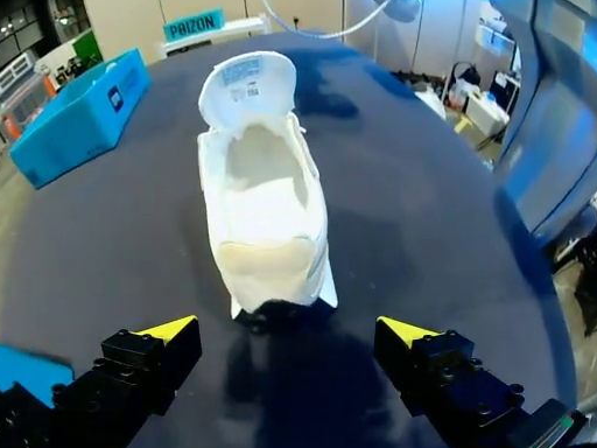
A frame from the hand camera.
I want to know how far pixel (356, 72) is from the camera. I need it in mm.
~495 millimetres

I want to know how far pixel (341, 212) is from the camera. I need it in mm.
~270 millimetres

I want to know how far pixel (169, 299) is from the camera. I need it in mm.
~219 millimetres

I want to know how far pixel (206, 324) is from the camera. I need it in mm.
~206 millimetres

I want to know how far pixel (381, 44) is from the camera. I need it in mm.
~1772 millimetres

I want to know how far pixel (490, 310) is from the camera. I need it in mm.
~194 millimetres

